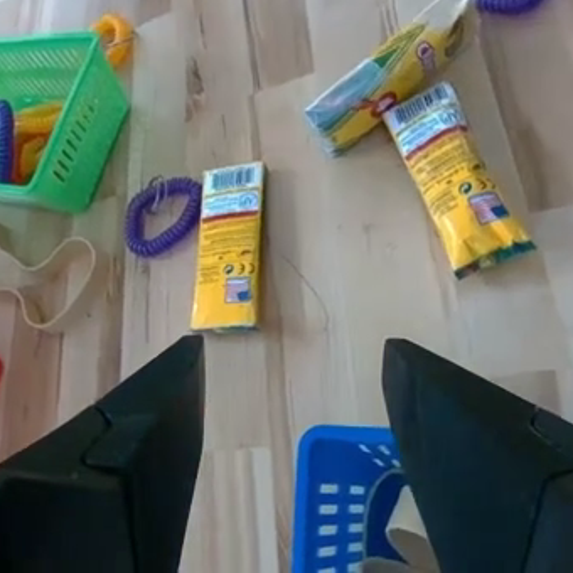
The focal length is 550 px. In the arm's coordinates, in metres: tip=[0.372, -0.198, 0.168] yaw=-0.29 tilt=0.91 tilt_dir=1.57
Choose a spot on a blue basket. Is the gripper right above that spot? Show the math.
Blue basket: at (332, 506)
Spot straight below the gripper: (370, 458)
Offset right in the image ≈ -0.017 m
Offset up in the image ≈ -0.014 m
Image right, in the arm's axes = (cos(yaw), sin(yaw)) = (cos(-0.29), sin(-0.29)) = (0.958, -0.286)
Image up, in the arm's axes = (-sin(yaw), cos(yaw)) = (0.286, 0.958)
Move = offset right * image right + offset up * image up = -0.017 * (0.958, -0.286) + (-0.014) * (0.286, 0.958) = (-0.020, -0.009) m
Target = tip + move = (0.372, -0.198) + (-0.020, -0.009) = (0.352, -0.207) m
Distance to move = sqrt((-0.020)^2 + (-0.009)^2) = 0.022 m
Lined up (within 0.02 m)? 0.022 >= 0.02, so no
